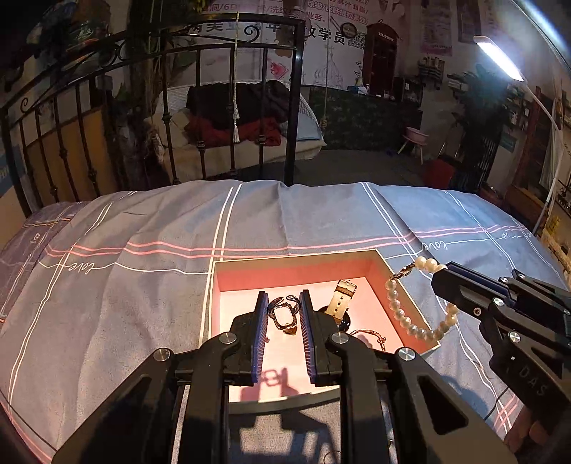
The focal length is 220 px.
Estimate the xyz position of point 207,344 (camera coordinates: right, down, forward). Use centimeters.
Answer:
(-3.0, 4.0, 7.4)

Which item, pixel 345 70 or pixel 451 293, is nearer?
pixel 451 293

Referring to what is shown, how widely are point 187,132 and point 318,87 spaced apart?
148.5cm

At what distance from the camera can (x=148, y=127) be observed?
94.1 cm

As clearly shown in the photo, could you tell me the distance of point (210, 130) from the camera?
112.9 cm

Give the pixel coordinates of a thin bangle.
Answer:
[371, 336]

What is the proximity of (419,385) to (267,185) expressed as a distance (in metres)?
0.443

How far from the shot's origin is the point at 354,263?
26.7 centimetres

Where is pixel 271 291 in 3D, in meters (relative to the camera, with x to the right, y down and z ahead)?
(-0.017, 0.061, 0.259)

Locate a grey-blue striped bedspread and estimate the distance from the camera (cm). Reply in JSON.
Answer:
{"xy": [125, 286], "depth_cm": 22.3}

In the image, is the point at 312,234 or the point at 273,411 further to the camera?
the point at 312,234

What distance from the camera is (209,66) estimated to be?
5.350 ft

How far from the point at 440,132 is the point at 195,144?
3005 millimetres

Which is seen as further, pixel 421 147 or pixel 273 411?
pixel 421 147

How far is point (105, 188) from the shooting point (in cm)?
60.5

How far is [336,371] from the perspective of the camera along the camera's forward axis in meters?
0.065

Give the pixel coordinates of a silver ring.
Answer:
(284, 314)

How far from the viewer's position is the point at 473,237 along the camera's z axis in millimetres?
359

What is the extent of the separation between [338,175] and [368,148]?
1.097 meters

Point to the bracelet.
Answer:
[403, 318]

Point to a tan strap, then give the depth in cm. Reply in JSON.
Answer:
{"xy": [341, 302], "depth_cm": 18.8}

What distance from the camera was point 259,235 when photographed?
0.334 metres
